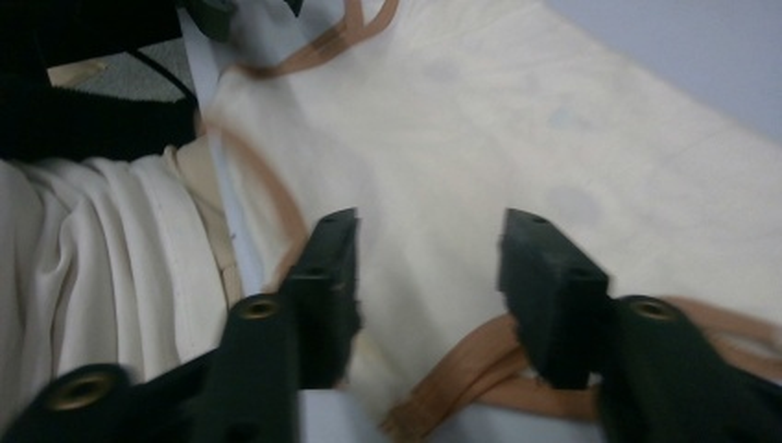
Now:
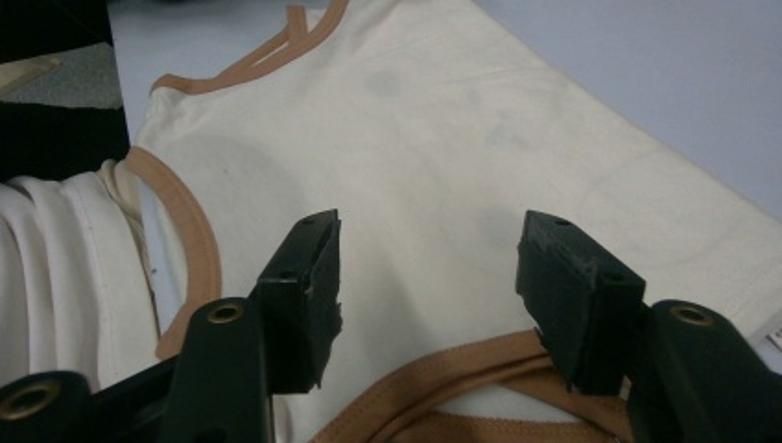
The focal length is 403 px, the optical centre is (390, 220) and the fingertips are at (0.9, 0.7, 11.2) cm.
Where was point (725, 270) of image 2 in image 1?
out of view
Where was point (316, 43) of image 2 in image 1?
[374, 33]
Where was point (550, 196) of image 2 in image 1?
[618, 174]
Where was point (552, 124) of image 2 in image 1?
[615, 105]
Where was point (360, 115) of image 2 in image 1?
[422, 99]
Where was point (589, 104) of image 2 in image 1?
[652, 86]
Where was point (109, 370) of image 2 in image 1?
[186, 341]
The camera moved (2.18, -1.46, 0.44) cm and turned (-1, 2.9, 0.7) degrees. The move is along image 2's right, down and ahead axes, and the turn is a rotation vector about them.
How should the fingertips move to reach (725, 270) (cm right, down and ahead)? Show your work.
Same point in image 1: out of view, so can't triangulate
Estimated depth ≈ 15.7 cm
Right of the camera ≈ 13.2 cm
Down from the camera ≈ 2.0 cm
Offset = (right, down, depth) - fingertips = (13.2, 2.0, 15.7) - (0.9, 0.7, 11.2) = (12.3, 1.3, 4.5) cm
Is that point where the fingertips would close? no
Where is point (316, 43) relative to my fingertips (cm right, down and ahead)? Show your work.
Same point in image 1: (374, 33)
Lens distortion: small
Corrected for the turn = (374, 33) rotated by (1, -2.9, -0.7) degrees = (351, 24)
Parallax in x = 351 - 316 = 35 px
Pixels from centre = 351 - 390 = -39 px
Depth = (focal length × move right - pixels from centre × move ahead) / parallax = (403 × 2.18 - (-39) × 0.44) / 35 = (878.54 - (-17.16)) / 35 = 895.7 / 35 = 25.6 cm
Right of the camera ≈ -4.7 cm
Down from the camera ≈ -11.4 cm
Offset = (right, down, depth) - fingertips = (-4.7, -11.4, 25.6) - (0.9, 0.7, 11.2) = (-5.6, -12.1, 14.4) cm
Is that point where the fingertips would close? no
